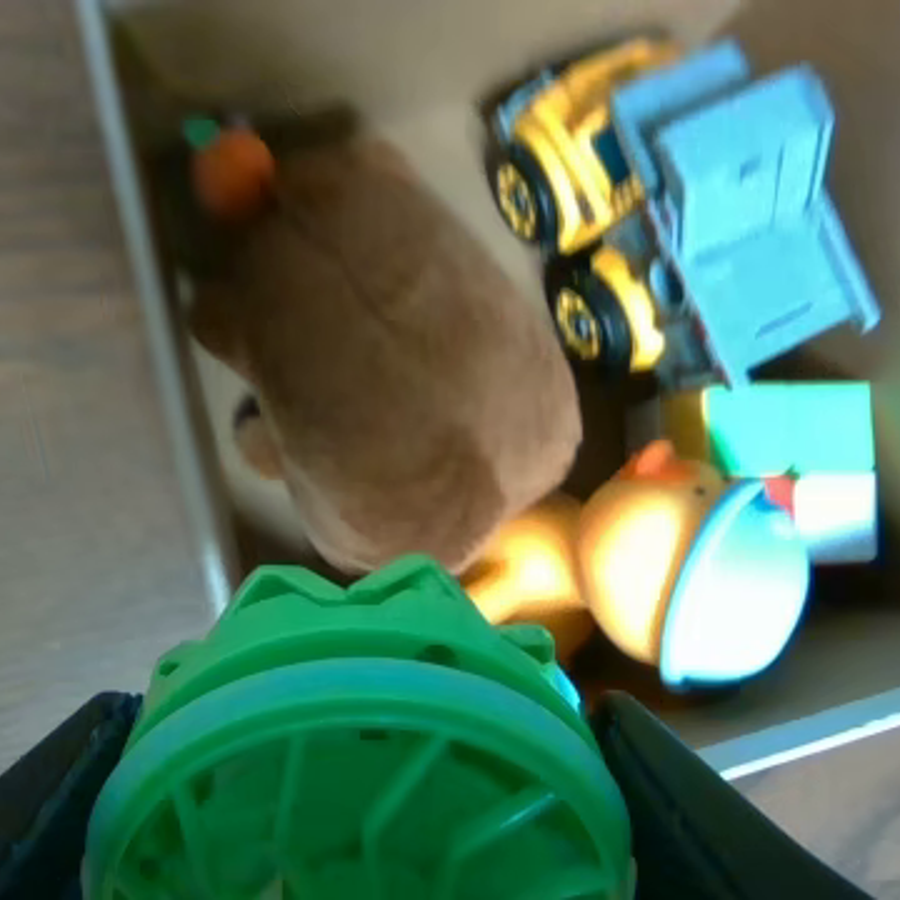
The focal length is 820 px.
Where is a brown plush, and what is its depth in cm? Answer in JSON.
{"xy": [391, 376], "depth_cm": 16.7}
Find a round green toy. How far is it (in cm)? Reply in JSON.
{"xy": [353, 753], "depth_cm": 6.9}
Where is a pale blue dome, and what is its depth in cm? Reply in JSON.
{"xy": [741, 596], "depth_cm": 17.7}
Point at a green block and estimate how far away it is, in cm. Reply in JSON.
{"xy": [791, 426], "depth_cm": 21.6}
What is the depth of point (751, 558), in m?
0.177
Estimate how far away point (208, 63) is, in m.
0.189
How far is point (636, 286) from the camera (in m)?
0.225
